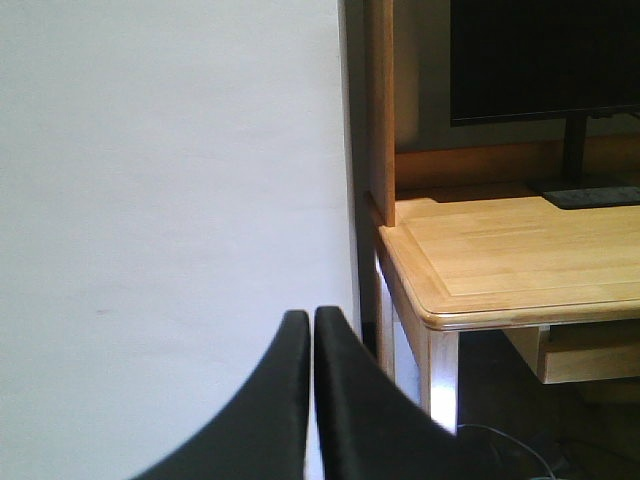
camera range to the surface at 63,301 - 0.89 m
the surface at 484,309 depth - 0.57 m
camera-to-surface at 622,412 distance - 1.40 m
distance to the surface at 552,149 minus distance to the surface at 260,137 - 0.24 m
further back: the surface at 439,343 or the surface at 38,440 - the surface at 38,440
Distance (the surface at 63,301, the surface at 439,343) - 0.66 m
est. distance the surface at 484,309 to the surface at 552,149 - 0.60 m
